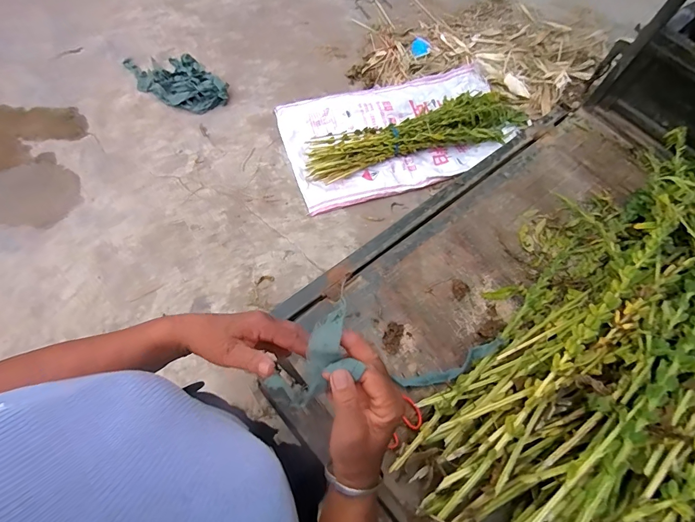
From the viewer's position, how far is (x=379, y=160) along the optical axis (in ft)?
5.524

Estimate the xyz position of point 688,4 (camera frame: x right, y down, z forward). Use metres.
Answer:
(0.913, -0.684, 1.007)

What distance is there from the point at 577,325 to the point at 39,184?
6.377ft

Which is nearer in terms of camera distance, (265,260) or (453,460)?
(453,460)

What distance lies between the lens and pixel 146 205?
1569 mm

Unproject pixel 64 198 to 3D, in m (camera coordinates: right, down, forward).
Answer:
(-1.130, -0.251, 1.507)

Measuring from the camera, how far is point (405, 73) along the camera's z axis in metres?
1.931

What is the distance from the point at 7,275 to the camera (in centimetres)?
141.6

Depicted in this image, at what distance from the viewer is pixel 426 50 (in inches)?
79.48

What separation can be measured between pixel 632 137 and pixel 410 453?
45.12 inches

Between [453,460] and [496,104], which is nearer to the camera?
[453,460]

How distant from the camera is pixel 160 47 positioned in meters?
1.915

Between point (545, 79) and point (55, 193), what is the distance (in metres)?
2.372

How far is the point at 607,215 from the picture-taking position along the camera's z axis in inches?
41.59

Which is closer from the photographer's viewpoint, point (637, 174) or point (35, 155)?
point (637, 174)

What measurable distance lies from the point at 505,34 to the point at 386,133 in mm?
1152

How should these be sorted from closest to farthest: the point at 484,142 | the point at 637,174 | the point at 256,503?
1. the point at 256,503
2. the point at 637,174
3. the point at 484,142

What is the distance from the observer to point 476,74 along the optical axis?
6.302 feet

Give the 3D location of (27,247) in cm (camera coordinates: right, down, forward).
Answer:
(-124.4, -5.2, 146.6)

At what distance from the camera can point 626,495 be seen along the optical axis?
65.1 cm

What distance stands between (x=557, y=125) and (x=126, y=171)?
1.679 metres

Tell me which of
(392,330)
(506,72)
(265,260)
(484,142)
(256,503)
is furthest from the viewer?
(506,72)

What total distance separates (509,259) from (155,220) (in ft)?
4.385
